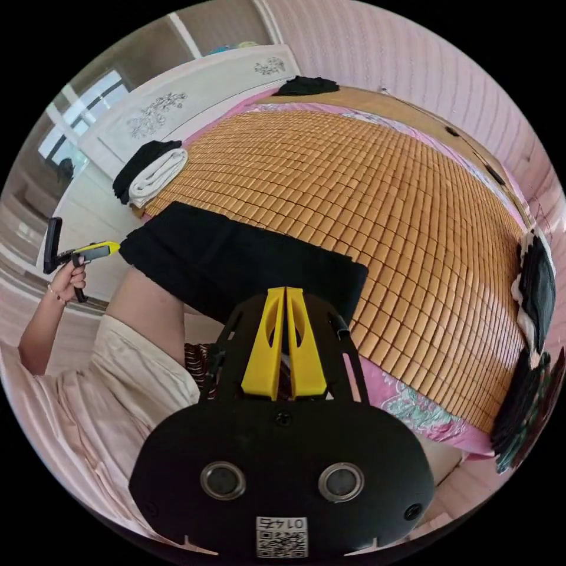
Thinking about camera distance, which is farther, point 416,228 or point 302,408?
point 416,228

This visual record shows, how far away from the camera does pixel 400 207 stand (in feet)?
1.130

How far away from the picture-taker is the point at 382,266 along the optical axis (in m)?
0.316

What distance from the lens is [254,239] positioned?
37.4 centimetres

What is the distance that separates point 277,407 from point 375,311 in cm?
30.6

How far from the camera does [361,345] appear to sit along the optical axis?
0.916ft

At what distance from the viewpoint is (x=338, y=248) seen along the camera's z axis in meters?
0.343

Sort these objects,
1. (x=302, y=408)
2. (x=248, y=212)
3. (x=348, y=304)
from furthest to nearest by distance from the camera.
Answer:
(x=248, y=212) → (x=348, y=304) → (x=302, y=408)

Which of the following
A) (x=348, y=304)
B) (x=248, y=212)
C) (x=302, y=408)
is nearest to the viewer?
(x=302, y=408)

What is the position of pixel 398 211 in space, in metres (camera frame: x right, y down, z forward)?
(0.301, -0.205, 0.342)

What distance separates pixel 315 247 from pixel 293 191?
0.634 ft

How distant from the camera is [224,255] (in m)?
0.375

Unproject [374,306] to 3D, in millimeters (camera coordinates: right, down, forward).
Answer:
(178, 34, 297)

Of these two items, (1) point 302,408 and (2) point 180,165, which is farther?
(2) point 180,165

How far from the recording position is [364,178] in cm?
38.8

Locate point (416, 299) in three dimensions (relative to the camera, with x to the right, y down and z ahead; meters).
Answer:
(0.279, 0.020, 0.282)

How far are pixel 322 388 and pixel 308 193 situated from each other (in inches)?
17.74

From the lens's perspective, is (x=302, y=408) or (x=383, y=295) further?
(x=383, y=295)

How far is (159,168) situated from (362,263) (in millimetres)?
687

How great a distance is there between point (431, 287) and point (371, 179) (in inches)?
13.53

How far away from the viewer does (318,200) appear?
385mm

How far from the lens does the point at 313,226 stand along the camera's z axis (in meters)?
0.368

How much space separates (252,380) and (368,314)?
29.3 centimetres
